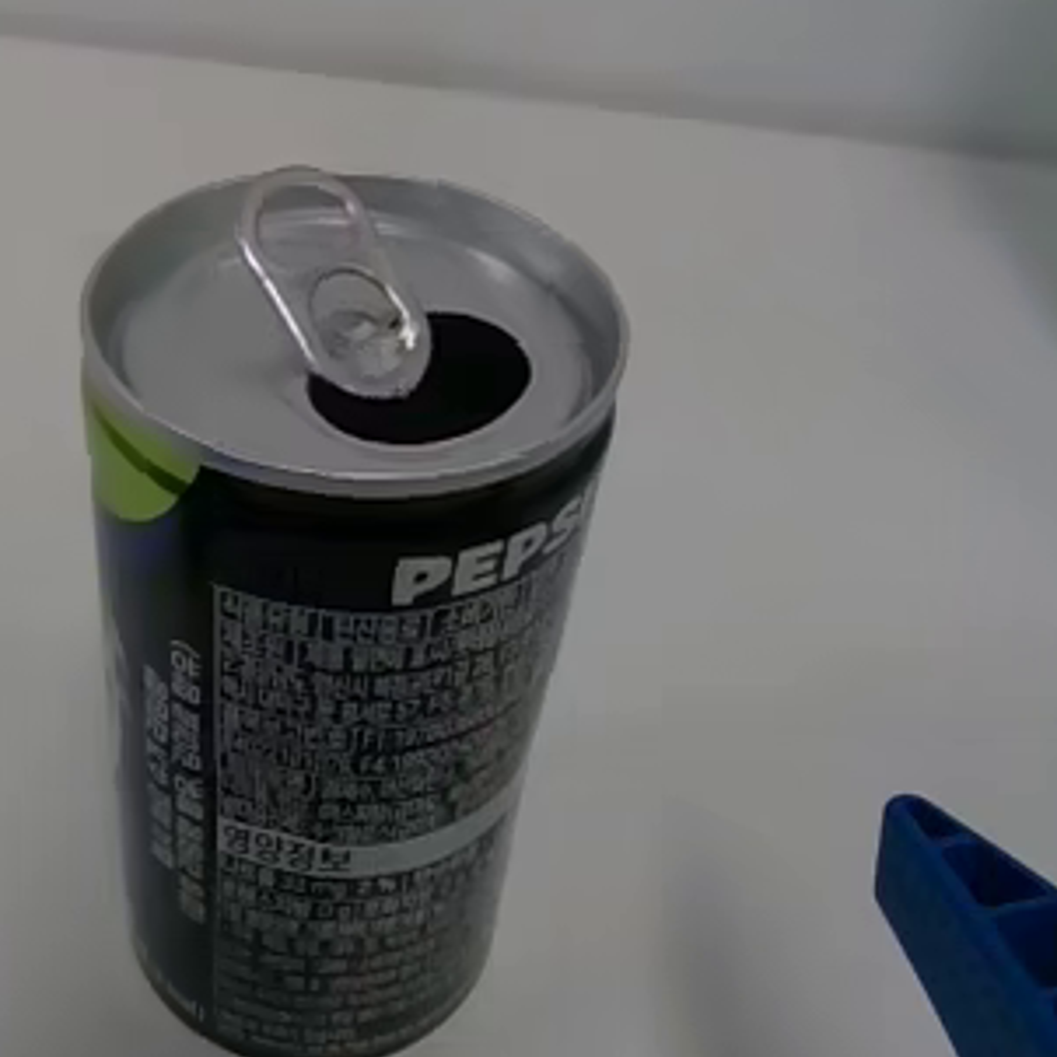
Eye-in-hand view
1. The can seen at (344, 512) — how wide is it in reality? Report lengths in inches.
2 in.
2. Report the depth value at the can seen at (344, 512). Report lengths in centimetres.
12 cm.
